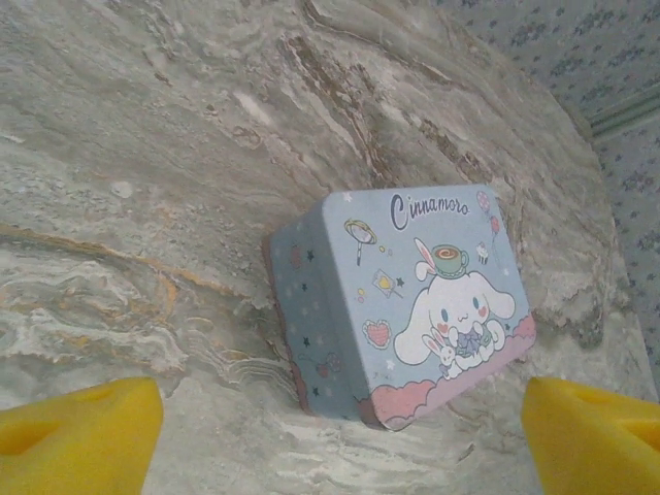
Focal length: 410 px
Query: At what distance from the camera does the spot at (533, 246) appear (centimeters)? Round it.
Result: 49
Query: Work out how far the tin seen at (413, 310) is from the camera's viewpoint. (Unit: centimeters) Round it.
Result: 23
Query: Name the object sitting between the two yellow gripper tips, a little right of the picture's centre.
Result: It is a pale blue and pink box with a cartoon character on its lid.
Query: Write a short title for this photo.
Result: Within the Gripper's Reach
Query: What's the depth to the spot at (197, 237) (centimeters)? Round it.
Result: 24
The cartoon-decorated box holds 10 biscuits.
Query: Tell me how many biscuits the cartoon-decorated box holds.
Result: 10 biscuits
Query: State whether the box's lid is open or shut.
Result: The lid is shut.
